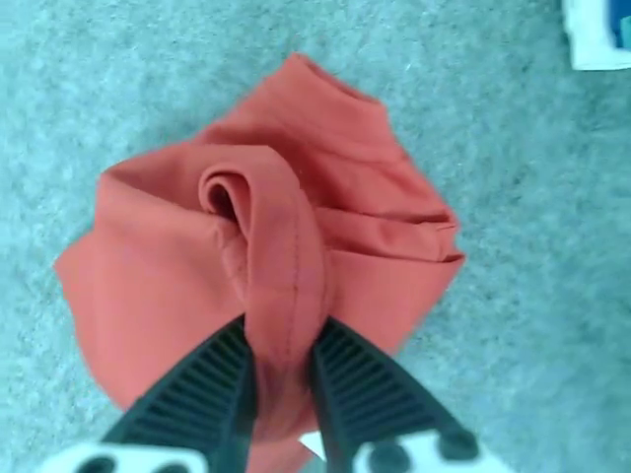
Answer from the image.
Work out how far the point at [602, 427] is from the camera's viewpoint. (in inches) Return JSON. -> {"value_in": 7.7}
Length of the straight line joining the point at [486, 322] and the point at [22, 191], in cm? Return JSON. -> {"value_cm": 23.9}
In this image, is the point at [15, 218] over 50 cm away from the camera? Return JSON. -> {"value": false}
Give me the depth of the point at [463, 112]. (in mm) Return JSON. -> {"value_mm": 213}
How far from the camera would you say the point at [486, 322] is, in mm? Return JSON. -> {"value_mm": 205}
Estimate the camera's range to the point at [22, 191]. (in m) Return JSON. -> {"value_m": 0.229}
